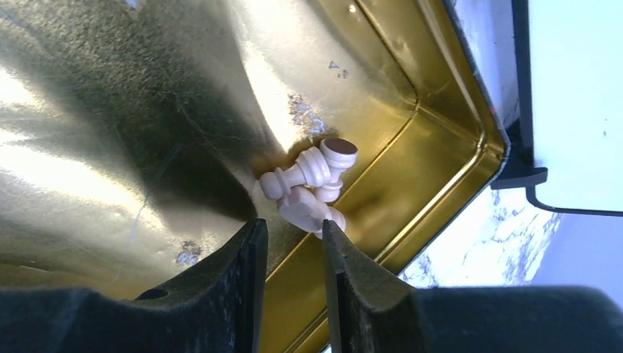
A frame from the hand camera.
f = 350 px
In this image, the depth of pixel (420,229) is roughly 14.5 cm.
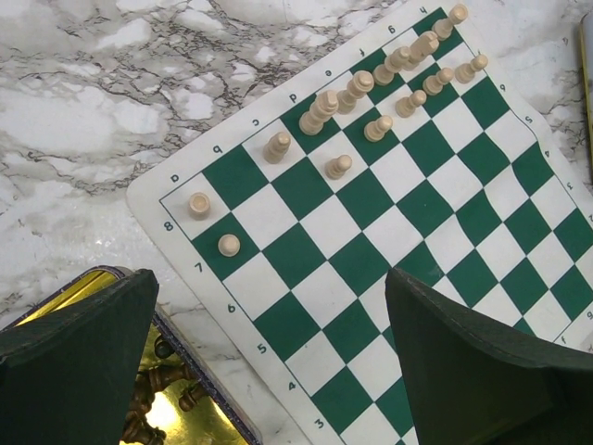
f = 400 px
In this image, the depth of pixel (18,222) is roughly 26.5 cm.
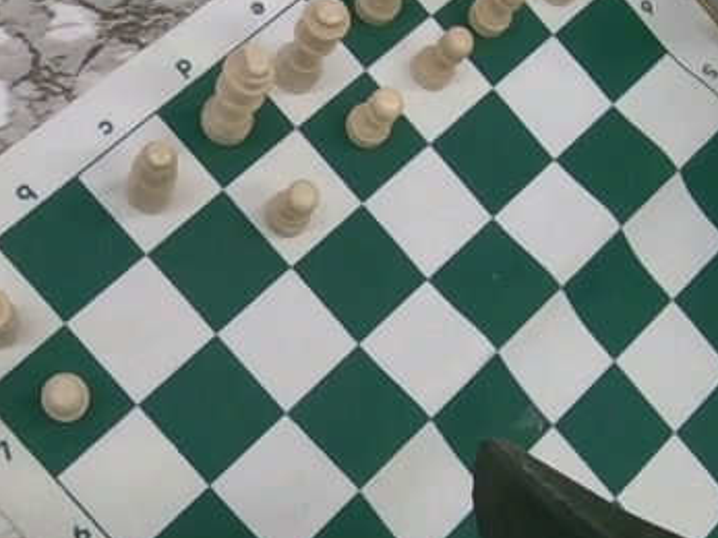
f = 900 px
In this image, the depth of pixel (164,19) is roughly 33.1 cm.
